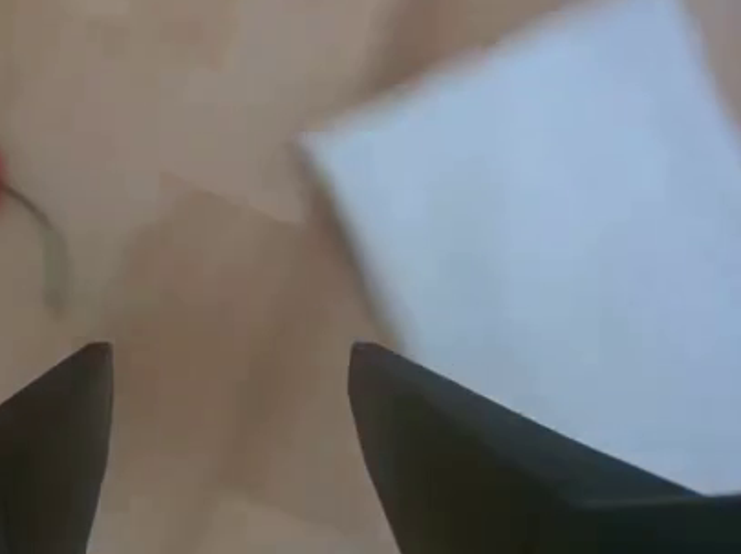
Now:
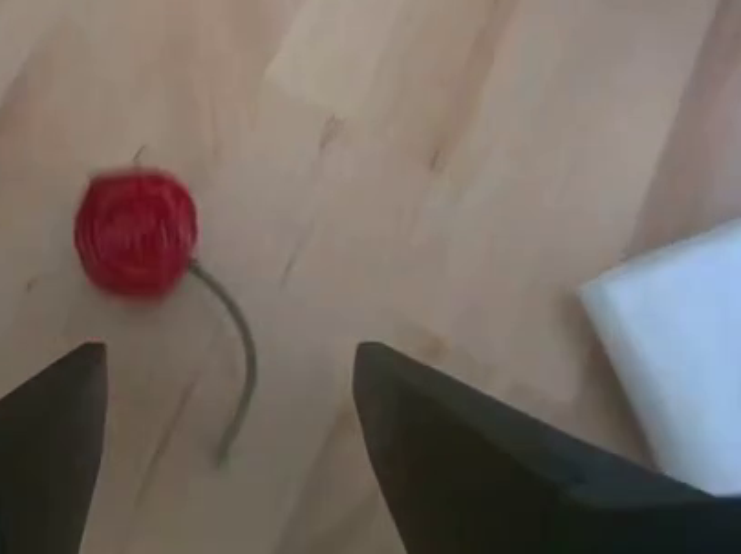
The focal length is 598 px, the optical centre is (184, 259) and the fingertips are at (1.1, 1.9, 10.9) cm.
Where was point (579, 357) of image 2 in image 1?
[307, 192]
